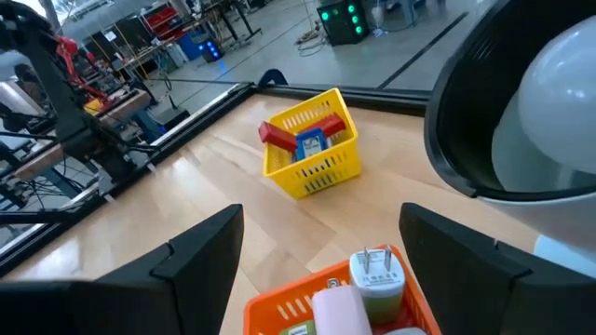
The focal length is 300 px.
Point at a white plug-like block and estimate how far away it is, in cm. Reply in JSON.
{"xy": [374, 271], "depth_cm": 17.6}
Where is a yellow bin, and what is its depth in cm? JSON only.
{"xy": [310, 147], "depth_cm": 37.3}
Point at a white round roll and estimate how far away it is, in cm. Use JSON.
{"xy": [559, 121], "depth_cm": 10.9}
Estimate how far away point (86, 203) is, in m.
0.640
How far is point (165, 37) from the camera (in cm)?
564.0
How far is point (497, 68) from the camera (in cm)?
14.9
